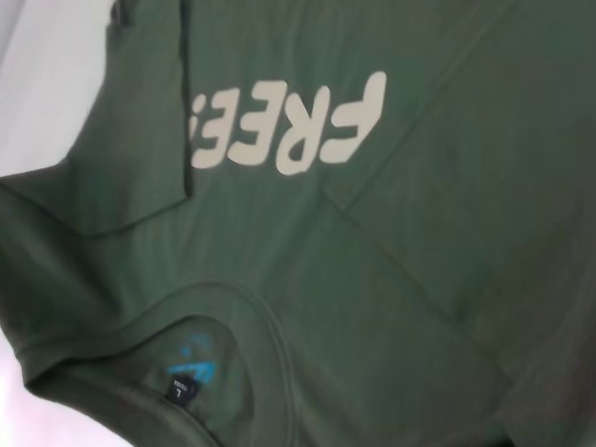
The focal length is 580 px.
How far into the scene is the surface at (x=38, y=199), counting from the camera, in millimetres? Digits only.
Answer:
457
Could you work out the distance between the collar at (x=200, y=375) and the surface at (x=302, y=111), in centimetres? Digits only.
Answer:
15.7
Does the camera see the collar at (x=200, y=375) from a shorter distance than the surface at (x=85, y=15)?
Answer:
yes
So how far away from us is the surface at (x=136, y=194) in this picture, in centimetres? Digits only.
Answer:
43.0
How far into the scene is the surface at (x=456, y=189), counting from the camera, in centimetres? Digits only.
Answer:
24.2
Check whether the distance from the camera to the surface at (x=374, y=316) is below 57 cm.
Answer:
yes
